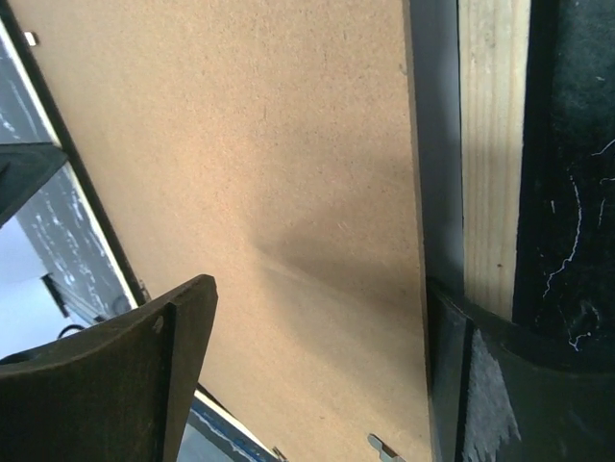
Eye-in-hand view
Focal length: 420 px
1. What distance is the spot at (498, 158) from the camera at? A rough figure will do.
10 cm.
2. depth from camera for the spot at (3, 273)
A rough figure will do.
74 cm.
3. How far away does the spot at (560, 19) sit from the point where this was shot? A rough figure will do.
9 cm.
